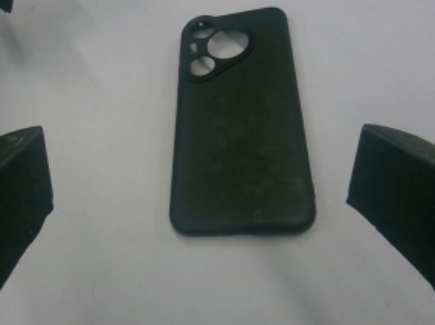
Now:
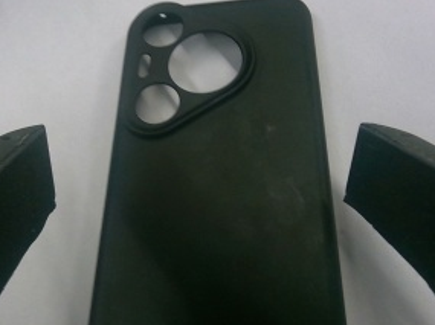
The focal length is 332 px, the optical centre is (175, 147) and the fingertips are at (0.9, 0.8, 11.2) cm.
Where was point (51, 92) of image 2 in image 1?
[135, 71]
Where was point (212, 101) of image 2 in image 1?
[232, 62]
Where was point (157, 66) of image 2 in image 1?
[201, 47]
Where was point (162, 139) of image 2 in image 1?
[204, 83]
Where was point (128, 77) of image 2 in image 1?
[184, 55]
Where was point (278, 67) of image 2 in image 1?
[267, 42]
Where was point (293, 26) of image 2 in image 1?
[276, 22]
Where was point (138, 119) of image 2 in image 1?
[191, 73]
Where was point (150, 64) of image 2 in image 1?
[196, 47]
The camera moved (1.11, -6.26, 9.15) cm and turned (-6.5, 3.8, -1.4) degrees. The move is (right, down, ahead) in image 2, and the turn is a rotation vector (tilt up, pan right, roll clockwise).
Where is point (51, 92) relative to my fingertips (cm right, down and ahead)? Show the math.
Match in image 1: (135, 71)
Lens distortion: small
Without the rotation = (135, 71) rotated by (6.5, -3.8, 1.4) degrees = (113, 28)
Shift in y = 28 - 92 = -64 px
Pixels from centre = 28 - 147 = -119 px
Depth = (focal length × move down - pixels from centre × move ahead) / shift = (332 × (-6.26) - (-119) × 9.15) / (-64) = (-2078.32 - (-1088.85)) / (-64) = -989.47 / (-64) = 15.5 cm
Right of the camera = (x - centre x) × depth / focal length = (51 - 175) × 15.5 / 332 = -5.8 cm
Down from the camera = (y - centre y) × depth / focal length = (92 - 147) × 15.5 / 332 = -2.6 cm
From the fingertips = (right, down, depth) - fingertips = (-5.8, -2.6, 15.5) - (0.9, 0.8, 11.2) = (-6.7, -3.4, 4.3) cm
Between the fingers? no
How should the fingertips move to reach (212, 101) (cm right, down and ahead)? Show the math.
Match in image 1: (232, 62)
Lens distortion: small
Without the rotation = (232, 62) rotated by (6.5, -3.8, 1.4) degrees = (214, 23)
Shift in y = 23 - 101 = -78 px
Pixels from centre = 23 - 147 = -124 px
Depth = (focal length × move down - pixels from centre × move ahead) / shift = (332 × (-6.26) - (-124) × 9.15) / (-78) = (-2078.32 - (-1134.6)) / (-78) = -943.72 / (-78) = 12.1 cm
Right of the camera = (x - centre x) × depth / focal length = (212 - 175) × 12.1 / 332 = 1.3 cm
Down from the camera = (y - centre y) × depth / focal length = (101 - 147) × 12.1 / 332 = -1.7 cm
From the fingertips = (right, down, depth) - fingertips = (1.3, -1.7, 12.1) - (0.9, 0.8, 11.2) = (0.4, -2.5, 0.9) cm
Between the fingers? no
